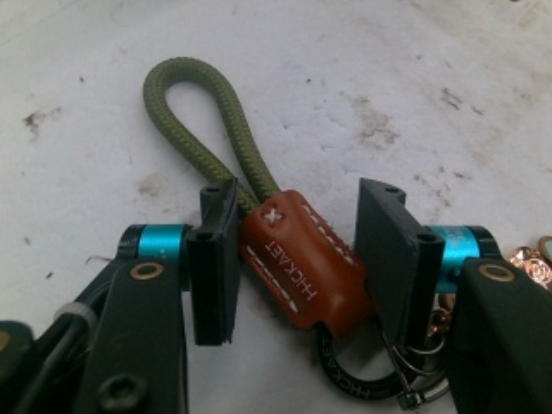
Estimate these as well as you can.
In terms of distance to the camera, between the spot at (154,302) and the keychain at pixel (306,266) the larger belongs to the keychain at pixel (306,266).
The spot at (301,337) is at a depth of 10.1 centimetres.
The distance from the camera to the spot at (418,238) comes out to 7.1 centimetres.
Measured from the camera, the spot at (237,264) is 9.2 centimetres away.
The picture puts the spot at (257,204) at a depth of 10.5 centimetres.
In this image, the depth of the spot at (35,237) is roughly 11.0 centimetres.
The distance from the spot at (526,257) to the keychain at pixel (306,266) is 6.6 centimetres.
